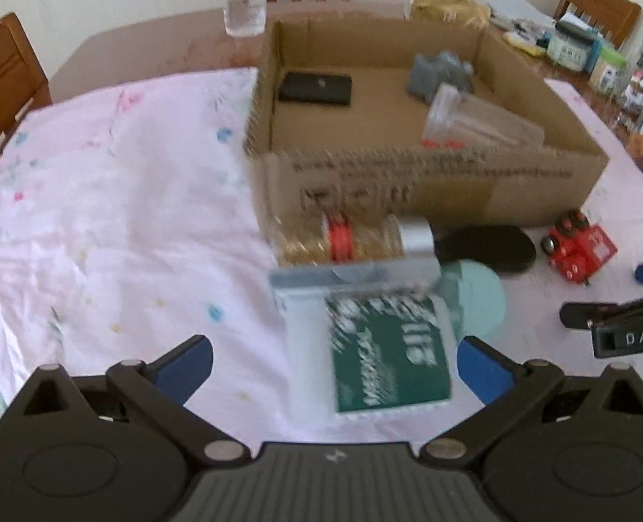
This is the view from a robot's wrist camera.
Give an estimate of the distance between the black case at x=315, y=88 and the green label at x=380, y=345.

26.0 centimeters

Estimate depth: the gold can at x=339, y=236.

20.3 centimeters

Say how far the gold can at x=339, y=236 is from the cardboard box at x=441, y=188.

7.2 centimeters

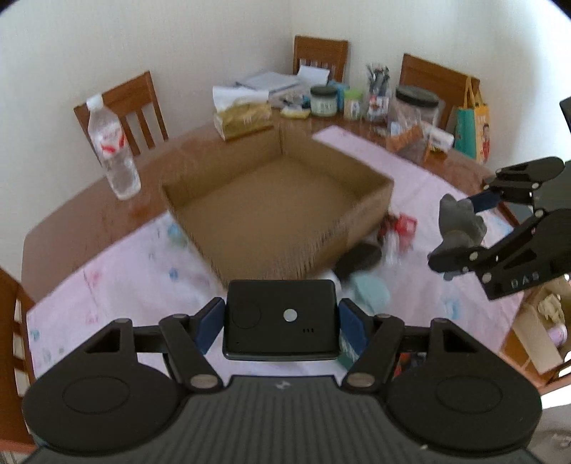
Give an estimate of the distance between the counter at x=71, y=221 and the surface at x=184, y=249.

33.5 centimeters

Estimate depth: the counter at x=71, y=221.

44.7 centimeters

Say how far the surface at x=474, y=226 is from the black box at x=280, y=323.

17.6 centimeters

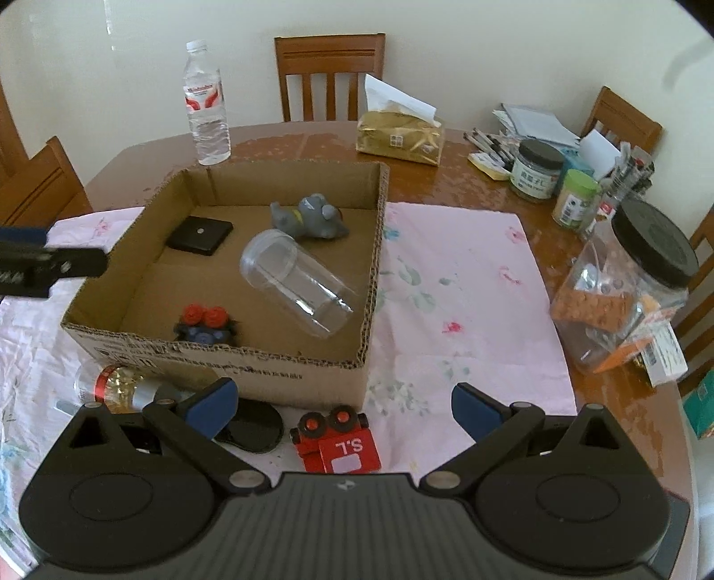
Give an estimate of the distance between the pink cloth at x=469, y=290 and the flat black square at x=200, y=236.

29.0 centimeters

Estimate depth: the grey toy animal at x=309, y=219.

31.2 centimeters

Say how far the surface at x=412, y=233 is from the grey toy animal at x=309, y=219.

12.1 centimeters

